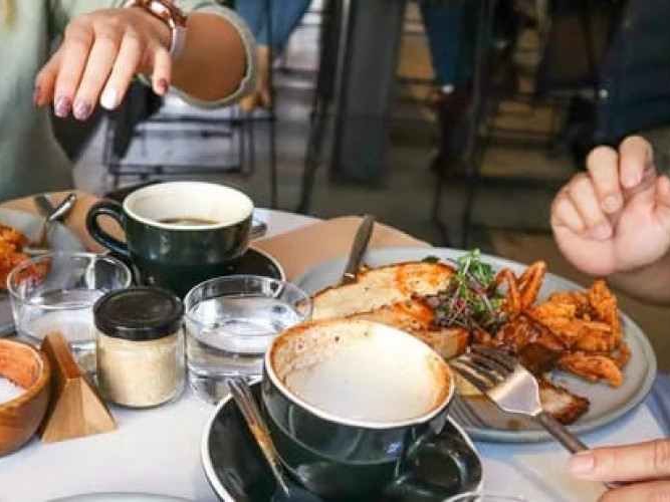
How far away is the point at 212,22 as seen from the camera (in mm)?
1215

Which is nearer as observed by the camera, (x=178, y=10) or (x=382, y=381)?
(x=382, y=381)

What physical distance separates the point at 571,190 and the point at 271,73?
2.51 metres

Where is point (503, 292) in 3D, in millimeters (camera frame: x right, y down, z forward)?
(176, 44, 961)

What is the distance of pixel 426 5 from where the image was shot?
3.31 m

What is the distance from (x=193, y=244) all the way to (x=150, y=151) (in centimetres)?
266

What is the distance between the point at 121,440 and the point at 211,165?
2.65 m

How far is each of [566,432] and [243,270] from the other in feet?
1.20

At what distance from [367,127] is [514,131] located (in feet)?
2.75

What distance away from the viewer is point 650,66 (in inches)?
96.6

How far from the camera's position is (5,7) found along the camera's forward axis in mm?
1224

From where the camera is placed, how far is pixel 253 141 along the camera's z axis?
356 centimetres

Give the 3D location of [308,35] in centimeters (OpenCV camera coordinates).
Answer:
(-14, -116, 497)

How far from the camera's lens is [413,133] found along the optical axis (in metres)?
3.80

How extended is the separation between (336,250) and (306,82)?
339cm

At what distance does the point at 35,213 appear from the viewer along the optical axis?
1073 mm

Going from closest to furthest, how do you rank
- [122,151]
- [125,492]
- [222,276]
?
[125,492]
[222,276]
[122,151]

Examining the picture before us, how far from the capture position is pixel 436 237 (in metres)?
2.97

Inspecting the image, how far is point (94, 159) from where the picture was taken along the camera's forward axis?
3.28 metres

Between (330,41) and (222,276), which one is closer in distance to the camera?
(222,276)

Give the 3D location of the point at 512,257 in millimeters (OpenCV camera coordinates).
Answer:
(549, 20, 2842)

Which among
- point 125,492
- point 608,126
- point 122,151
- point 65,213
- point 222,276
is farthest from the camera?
point 122,151
